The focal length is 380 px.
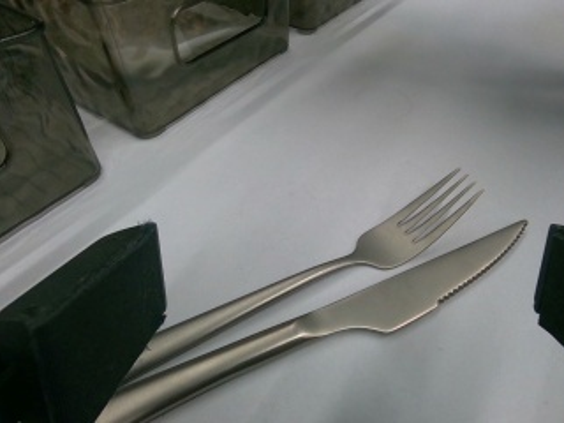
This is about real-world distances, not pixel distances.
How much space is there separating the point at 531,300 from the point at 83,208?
8.51 inches

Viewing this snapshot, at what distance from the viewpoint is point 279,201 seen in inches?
7.90

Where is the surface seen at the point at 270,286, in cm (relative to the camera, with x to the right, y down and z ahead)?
(-0.5, 3.2, 16.6)

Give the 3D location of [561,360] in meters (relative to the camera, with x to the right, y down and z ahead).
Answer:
(0.113, 0.060, 0.144)

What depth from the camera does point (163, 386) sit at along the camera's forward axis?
0.139 m

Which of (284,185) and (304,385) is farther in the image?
(284,185)

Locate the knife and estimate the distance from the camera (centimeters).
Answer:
(400,298), 16.1 centimeters

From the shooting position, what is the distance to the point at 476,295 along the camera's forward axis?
0.163 metres

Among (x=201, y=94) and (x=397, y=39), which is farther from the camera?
(x=397, y=39)

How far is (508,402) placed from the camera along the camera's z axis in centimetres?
13.4

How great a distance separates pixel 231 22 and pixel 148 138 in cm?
9.0

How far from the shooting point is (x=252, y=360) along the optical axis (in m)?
0.144

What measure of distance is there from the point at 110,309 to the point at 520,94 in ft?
1.014

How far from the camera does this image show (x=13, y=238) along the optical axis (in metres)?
0.185

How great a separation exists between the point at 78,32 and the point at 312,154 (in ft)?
0.437

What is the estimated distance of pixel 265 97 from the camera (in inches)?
10.38

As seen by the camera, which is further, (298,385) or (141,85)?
(141,85)

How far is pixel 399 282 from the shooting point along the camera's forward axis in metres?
0.166

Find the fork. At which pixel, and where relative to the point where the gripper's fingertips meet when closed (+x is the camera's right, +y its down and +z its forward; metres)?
(400, 233), offset (0.040, 0.003, 0.073)
